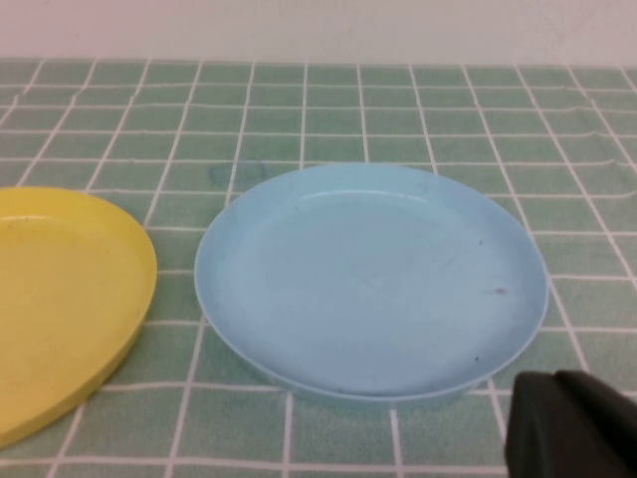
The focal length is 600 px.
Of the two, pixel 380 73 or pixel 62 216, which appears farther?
pixel 380 73

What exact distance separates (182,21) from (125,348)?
0.326 meters

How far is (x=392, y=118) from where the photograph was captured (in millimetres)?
472

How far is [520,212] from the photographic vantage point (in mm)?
389

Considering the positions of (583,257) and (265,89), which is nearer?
(583,257)

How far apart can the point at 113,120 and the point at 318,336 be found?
261mm

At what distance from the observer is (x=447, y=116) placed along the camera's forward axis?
47.5cm

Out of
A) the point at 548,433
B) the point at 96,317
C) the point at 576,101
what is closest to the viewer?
the point at 548,433

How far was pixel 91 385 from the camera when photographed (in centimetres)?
27.8

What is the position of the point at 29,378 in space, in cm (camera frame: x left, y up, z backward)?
(13.5, -6.4, -29.1)

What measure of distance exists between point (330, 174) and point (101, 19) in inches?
10.36

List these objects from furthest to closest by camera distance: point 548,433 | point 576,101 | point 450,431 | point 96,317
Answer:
point 576,101
point 96,317
point 450,431
point 548,433

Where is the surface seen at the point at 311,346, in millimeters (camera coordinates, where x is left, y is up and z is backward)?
(0, -51, -307)

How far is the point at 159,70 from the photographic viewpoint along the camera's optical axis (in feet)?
1.717

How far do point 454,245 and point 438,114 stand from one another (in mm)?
156

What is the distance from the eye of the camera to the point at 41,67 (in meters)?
0.524

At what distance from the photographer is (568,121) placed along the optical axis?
18.48 inches

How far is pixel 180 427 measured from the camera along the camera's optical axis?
0.273 m

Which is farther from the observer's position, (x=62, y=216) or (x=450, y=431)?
(x=62, y=216)

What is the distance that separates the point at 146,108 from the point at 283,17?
0.138 meters

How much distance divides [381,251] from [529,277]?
0.273ft

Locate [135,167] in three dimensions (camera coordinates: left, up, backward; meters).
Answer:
(0.122, 0.055, -0.421)

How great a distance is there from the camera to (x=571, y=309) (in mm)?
329
